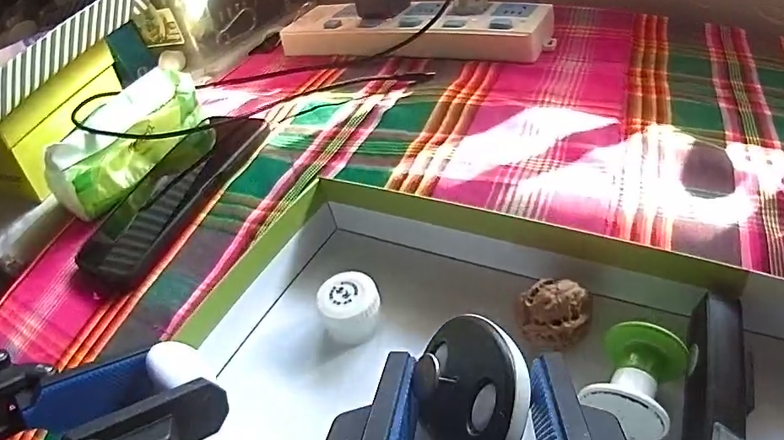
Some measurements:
- A laser rangefinder at the camera fires one pulse that strikes both the black round disc and the green spool. Does the reflection off the black round disc come back later?
= no
- Would the black round disc lead if the black round disc and the green spool got reeled in toward the camera together?
= yes
- Suppose someone exchanges the positions of the green spool and the black round disc; where would the green spool sit relative to the black round disc in the photo, left or right?
= left
- If a robot misplaced the green spool onto the black round disc's location, which direction in the image fixes it, left or right?
= right
- If you faced the camera, which of your ears, right or left, would be nearer to the brown lumpy ball?
= left
